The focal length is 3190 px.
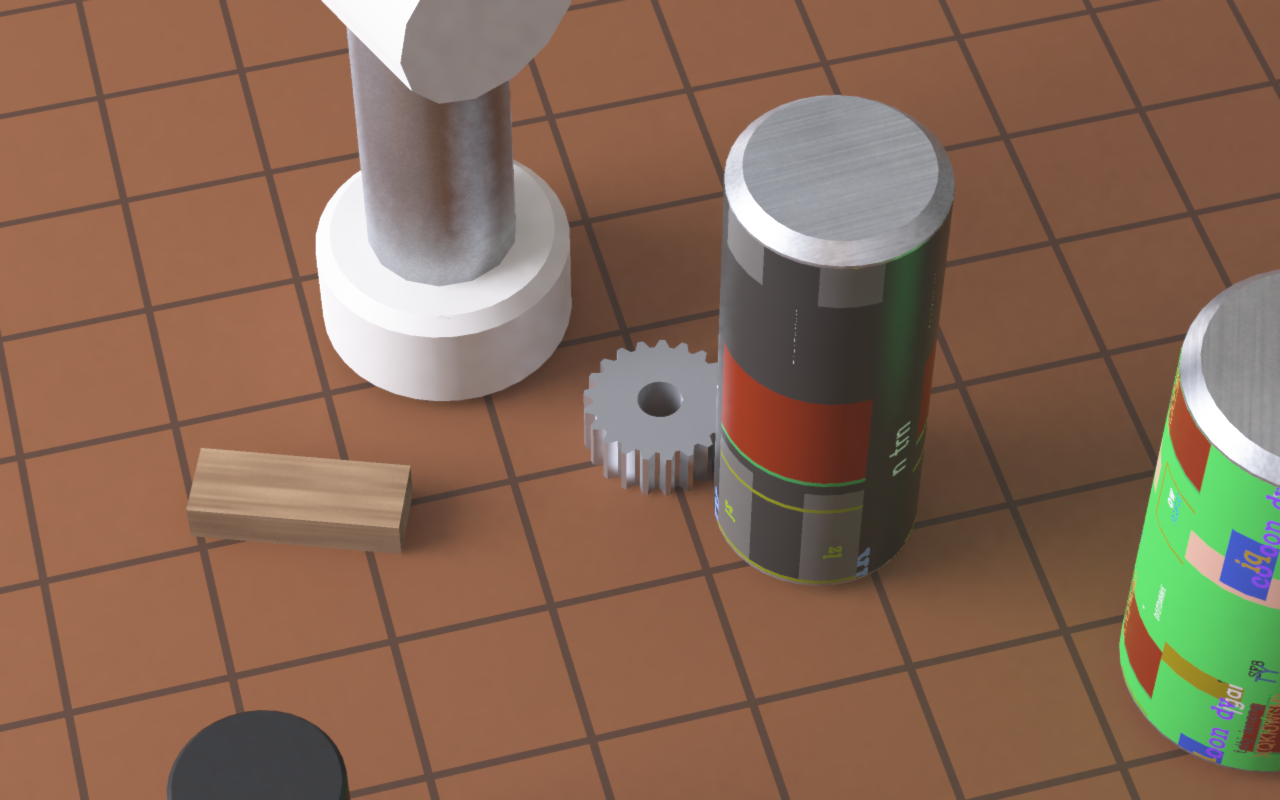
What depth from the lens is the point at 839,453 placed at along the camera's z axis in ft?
2.54

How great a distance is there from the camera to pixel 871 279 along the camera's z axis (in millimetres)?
723

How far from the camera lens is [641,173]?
0.91m

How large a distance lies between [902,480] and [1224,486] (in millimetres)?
109

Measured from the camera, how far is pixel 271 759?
2.303 feet

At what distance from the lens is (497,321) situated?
835mm

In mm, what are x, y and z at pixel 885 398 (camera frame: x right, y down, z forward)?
(59, 0, 761)

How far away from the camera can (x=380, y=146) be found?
2.635ft

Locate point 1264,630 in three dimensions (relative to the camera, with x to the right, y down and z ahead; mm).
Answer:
(144, 53, 736)

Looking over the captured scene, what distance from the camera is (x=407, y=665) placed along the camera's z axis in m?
0.81

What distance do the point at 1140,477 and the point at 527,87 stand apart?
21.8cm

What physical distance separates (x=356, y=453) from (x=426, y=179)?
0.09 meters

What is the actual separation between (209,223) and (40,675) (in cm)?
15.4

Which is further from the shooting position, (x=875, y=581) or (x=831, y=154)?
(x=875, y=581)

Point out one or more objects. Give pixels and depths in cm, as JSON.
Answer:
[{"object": "block", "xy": [300, 500], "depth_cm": 82.4}, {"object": "gear", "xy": [653, 417], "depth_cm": 83.6}]

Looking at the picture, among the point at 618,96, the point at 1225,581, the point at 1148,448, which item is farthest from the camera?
the point at 618,96

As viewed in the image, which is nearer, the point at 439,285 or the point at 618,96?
the point at 439,285

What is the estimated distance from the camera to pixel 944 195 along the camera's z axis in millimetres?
729
